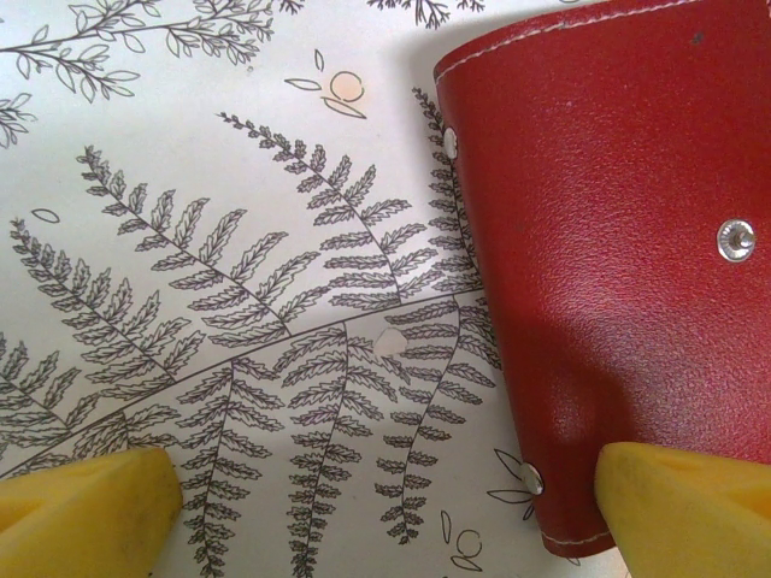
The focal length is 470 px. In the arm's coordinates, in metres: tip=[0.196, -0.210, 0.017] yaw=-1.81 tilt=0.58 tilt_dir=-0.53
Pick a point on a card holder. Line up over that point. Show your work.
Card holder: at (602, 240)
Where the gripper would land: (392, 453)
Error right in the image: about 0.038 m
Error up in the image: about 0.042 m
Image right, in the arm's axes = (cos(yaw), sin(yaw)) = (cos(-1.81), sin(-1.81)) = (-0.237, -0.972)
Image up, in the arm's axes = (-sin(yaw), cos(yaw)) = (0.972, -0.237)
Move = error right * image right + error up * image up = 0.038 * (-0.237, -0.972) + 0.042 * (0.972, -0.237) = (0.032, -0.047) m
Goal = tip + move = (0.196, -0.210) + (0.032, -0.047) = (0.228, -0.257) m
Length of the move = sqrt(0.032^2 + (-0.047)^2) = 0.057 m
Lined up to begin with (within 0.02 m)? 0.057 >= 0.02, so no
